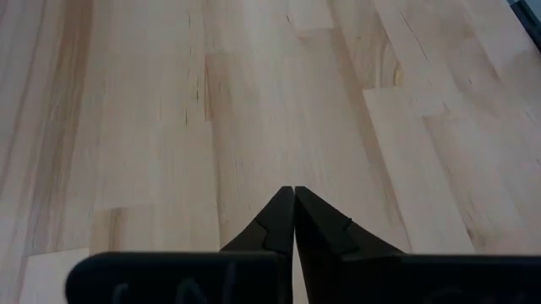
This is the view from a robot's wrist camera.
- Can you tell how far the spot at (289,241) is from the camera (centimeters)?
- 6.5 cm
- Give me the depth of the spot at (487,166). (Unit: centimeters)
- 22.7 cm
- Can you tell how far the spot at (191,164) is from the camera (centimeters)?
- 22.0 cm
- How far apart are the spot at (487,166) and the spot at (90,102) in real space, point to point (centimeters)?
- 34.4 cm
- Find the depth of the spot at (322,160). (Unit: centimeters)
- 22.5 cm
